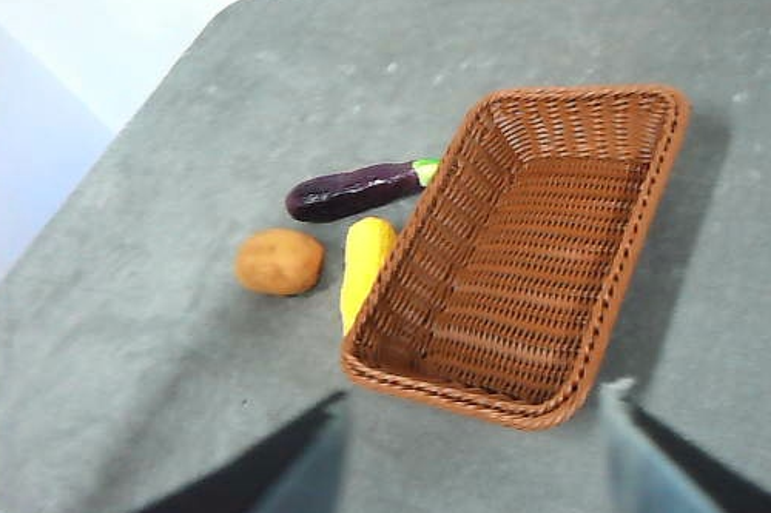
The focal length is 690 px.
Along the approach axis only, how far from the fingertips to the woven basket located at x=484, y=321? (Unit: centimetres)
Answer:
36.7 centimetres
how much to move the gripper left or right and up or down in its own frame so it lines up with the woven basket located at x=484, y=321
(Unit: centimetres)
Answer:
left by 0.2 centimetres / down by 15.5 centimetres
